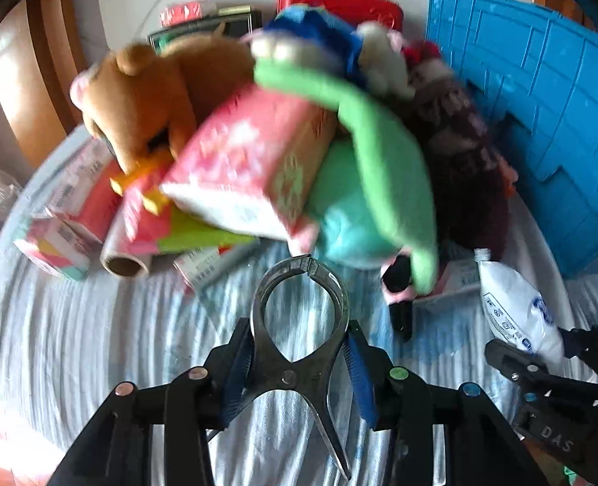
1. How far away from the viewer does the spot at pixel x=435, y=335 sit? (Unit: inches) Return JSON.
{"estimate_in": 6.1}
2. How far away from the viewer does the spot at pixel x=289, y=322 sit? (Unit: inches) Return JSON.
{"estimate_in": 6.5}
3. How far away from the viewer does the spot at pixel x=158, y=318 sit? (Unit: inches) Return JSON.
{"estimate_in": 6.6}
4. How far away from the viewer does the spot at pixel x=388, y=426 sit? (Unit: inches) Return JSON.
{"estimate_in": 2.3}
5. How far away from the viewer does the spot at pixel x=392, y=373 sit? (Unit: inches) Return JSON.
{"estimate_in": 2.8}
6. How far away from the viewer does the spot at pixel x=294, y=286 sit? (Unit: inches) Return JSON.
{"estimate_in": 7.0}
